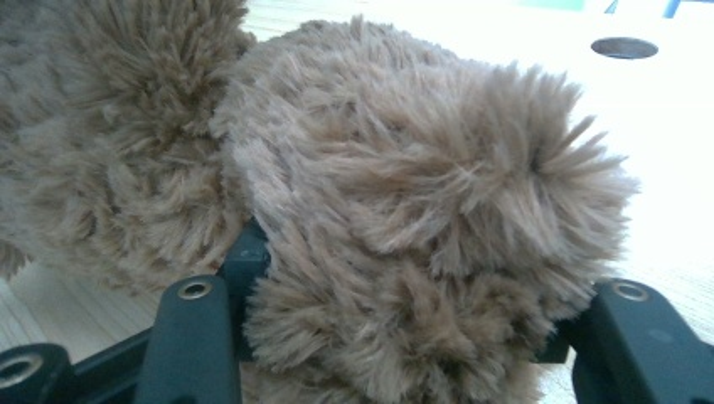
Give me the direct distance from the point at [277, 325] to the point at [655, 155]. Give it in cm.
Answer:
It comes to 25.1 cm.
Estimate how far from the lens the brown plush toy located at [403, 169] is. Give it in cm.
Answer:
Somewhere near 7.2 cm.
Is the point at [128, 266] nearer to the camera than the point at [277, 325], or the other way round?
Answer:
Looks like the point at [277, 325].
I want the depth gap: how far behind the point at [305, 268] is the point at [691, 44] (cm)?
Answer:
My estimate is 23.7 cm.
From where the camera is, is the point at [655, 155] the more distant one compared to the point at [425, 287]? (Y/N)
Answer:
Y
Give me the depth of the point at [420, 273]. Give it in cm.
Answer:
It's roughly 7.1 cm from the lens.
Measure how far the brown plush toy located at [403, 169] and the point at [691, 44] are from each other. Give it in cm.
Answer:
Best guess: 38.8 cm.
